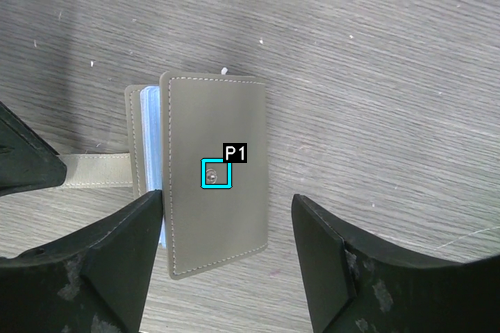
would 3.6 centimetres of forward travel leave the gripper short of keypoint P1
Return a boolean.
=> False
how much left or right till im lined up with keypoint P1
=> Left by 0.5 centimetres.
